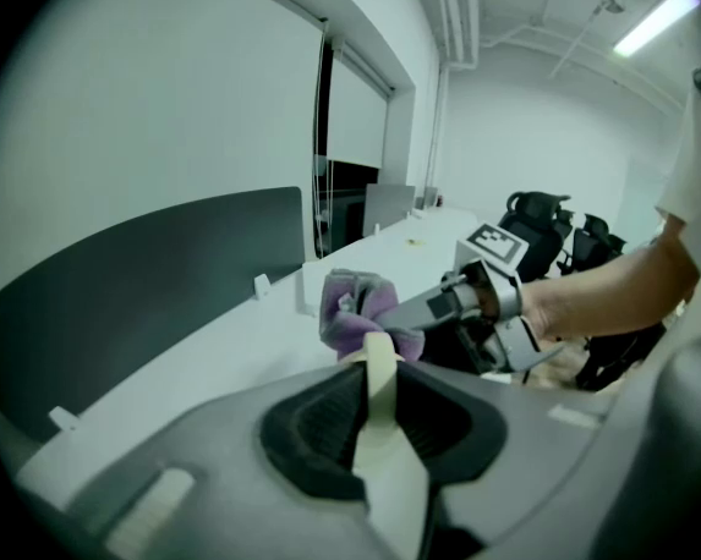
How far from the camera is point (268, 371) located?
0.951 ft

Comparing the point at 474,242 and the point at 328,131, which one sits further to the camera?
the point at 328,131

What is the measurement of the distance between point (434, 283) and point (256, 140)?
73.4cm

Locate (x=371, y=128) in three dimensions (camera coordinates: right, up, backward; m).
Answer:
(0.118, 1.031, -1.032)

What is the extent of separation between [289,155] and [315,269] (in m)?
0.453

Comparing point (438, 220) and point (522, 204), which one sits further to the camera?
point (438, 220)

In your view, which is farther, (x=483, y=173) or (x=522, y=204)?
(x=483, y=173)

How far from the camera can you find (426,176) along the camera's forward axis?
6.900 feet

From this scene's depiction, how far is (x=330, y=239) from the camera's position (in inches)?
41.44

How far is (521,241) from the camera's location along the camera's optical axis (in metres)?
0.150

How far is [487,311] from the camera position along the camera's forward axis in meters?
0.145

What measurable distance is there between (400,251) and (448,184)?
219.3cm

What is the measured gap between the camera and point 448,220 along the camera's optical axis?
1435 mm

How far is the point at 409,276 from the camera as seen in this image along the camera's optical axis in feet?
1.884

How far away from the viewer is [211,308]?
1.176 feet

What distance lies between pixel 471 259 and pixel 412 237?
0.835 meters

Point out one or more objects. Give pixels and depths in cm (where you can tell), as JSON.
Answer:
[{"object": "purple cloth", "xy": [349, 308]}, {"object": "cream drink container", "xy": [377, 363], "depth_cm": 10.1}]

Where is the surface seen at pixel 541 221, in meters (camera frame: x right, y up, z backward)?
(0.820, 0.248, -0.533)
